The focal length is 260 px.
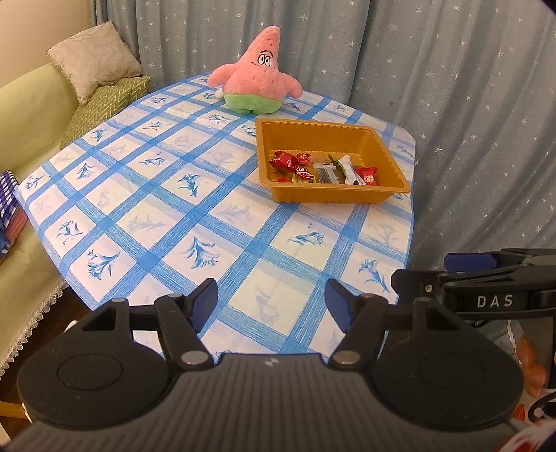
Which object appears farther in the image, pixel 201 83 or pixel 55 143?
pixel 55 143

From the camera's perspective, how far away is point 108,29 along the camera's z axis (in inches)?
37.18

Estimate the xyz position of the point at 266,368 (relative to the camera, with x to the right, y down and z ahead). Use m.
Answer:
(-0.001, 0.037, 0.057)

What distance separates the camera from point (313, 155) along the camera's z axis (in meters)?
0.56

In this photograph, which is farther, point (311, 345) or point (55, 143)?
point (55, 143)

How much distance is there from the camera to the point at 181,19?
2.791ft

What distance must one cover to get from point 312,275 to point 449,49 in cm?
79.0

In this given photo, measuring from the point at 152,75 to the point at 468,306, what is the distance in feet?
5.12

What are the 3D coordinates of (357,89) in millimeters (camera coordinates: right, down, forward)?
(311, -472, 818)

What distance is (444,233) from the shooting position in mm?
969

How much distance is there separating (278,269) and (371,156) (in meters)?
0.34

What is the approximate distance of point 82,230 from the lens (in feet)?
1.18

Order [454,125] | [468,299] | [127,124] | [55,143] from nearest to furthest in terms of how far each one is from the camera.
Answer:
1. [468,299]
2. [127,124]
3. [454,125]
4. [55,143]

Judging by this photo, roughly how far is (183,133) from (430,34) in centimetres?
79.4

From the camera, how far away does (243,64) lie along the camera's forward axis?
1.863 feet

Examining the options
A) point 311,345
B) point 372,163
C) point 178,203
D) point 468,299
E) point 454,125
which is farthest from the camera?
point 454,125

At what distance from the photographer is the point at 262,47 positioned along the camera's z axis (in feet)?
1.83

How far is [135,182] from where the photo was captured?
1.473ft

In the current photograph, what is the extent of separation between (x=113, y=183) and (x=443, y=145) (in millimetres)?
1019

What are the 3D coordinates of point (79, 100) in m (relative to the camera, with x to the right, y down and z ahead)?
(-0.953, -0.592, 0.919)

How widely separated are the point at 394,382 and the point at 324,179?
17.69 inches

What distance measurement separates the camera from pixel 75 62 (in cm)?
82.6

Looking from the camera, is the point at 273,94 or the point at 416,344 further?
the point at 273,94
